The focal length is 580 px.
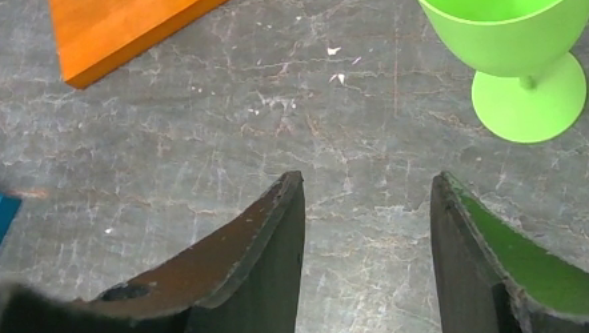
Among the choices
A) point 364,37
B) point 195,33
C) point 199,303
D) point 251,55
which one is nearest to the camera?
point 199,303

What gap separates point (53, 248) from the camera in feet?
1.651

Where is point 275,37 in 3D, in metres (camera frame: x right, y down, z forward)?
(-0.014, -0.105, 0.467)

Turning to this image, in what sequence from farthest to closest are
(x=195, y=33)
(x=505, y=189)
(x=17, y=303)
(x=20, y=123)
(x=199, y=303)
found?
(x=20, y=123), (x=195, y=33), (x=505, y=189), (x=199, y=303), (x=17, y=303)

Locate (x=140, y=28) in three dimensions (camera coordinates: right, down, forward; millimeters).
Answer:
(-129, -119, 506)

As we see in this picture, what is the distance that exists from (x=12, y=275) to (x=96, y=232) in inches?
3.34

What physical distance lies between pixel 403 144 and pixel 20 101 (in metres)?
0.377

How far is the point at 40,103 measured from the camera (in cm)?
56.1

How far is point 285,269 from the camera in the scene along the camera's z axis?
0.375 ft

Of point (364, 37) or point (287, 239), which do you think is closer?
point (287, 239)

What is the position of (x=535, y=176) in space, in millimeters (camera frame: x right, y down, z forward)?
(152, 7, 349)

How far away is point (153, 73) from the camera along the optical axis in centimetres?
51.1

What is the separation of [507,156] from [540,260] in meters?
0.293

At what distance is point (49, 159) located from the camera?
53.5 cm

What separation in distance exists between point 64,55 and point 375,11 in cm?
28.4

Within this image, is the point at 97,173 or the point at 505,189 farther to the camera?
the point at 97,173

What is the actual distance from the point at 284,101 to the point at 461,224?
0.351 m

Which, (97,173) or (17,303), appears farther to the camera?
(97,173)

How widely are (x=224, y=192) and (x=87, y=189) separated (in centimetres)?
13.2

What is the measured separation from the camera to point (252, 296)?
3.33 inches

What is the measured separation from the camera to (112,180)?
1.633 ft

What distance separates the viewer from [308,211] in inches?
16.21

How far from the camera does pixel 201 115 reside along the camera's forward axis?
476 millimetres
